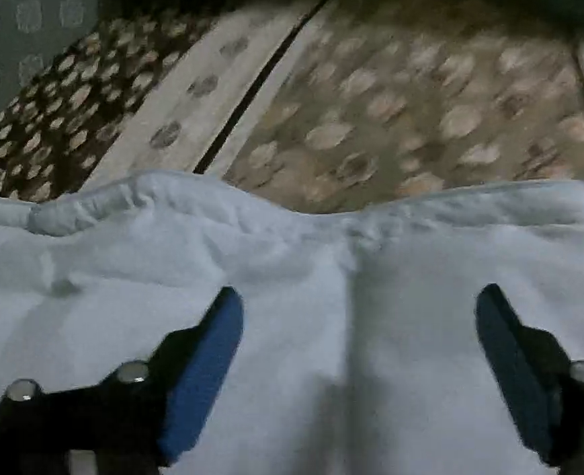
Check which of the surface at (x=160, y=6) and the surface at (x=229, y=40) is farther from the camera.
A) the surface at (x=229, y=40)
B) the surface at (x=160, y=6)
B
dist the surface at (x=230, y=112) to the surface at (x=520, y=48)?
A) 205 millimeters
B) 388 millimeters
B
Camera distance of the surface at (x=230, y=112)?
A) 268 millimeters
B) 497 millimeters
C) 921 millimeters
D) 1705 millimeters
B
quick q: the surface at (x=399, y=28) farther from cam than the surface at (x=253, y=13)?
A) Yes
B) No
B
Please report the distance between the lens and the surface at (x=520, y=48).
A) 245 millimeters
B) 787 millimeters
C) 439 millimeters
D) 1411 millimeters
C
i need the depth for the surface at (x=142, y=80)
A) 612 millimeters
B) 436 millimeters
A
how far away is the surface at (x=399, y=28) from the surface at (x=160, y=6)
A) 912 millimeters
B) 597 millimeters
B
For the log: distance between the surface at (x=142, y=80) and the surface at (x=229, y=40)?
A) 157 millimeters
B) 74 millimeters
A
